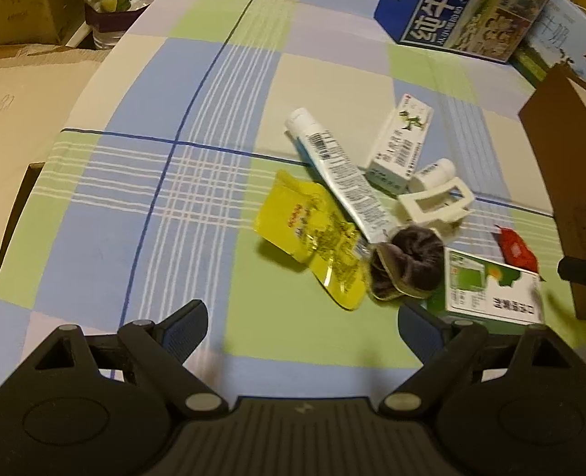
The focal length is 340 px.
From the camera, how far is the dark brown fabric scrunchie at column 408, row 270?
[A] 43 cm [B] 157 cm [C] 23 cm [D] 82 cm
[C] 23 cm
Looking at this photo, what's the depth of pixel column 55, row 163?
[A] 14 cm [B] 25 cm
[B] 25 cm
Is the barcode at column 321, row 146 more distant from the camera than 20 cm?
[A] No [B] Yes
[B] Yes
